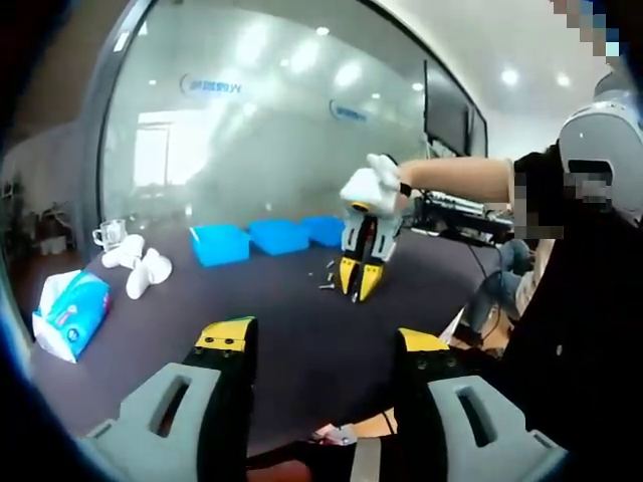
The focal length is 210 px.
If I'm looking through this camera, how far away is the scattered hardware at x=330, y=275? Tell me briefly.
0.405 m, roughly.
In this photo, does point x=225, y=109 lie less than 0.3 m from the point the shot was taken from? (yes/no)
no
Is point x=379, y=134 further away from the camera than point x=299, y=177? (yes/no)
yes
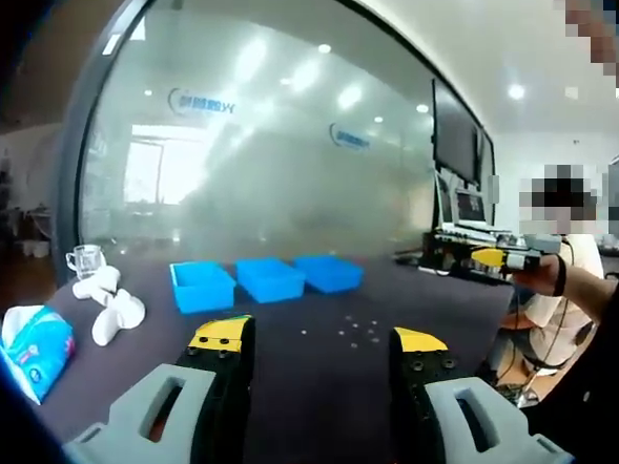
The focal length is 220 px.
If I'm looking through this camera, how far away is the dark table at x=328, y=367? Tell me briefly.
0.248 m, roughly.
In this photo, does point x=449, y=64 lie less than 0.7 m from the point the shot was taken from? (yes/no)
no
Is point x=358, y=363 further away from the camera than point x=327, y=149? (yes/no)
no
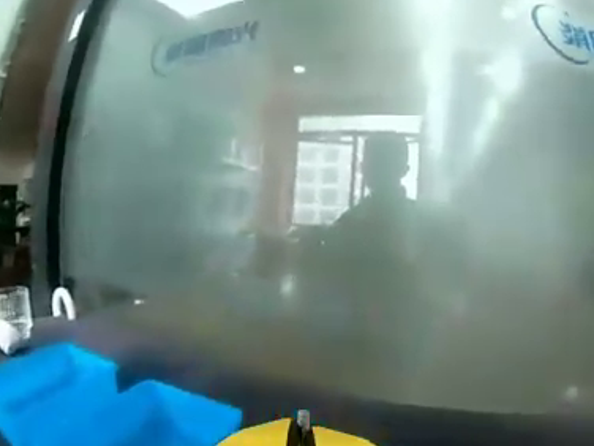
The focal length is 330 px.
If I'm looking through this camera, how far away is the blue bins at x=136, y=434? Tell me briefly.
0.251 m, roughly.
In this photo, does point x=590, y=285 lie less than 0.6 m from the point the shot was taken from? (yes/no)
yes
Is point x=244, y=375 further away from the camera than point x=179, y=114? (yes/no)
no
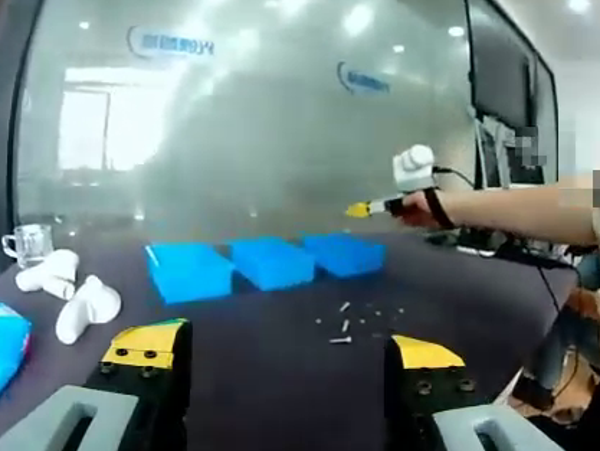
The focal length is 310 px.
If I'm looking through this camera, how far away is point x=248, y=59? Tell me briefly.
0.751 m, roughly.
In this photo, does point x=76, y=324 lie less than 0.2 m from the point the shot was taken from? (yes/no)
no
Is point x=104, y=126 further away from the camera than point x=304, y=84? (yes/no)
no
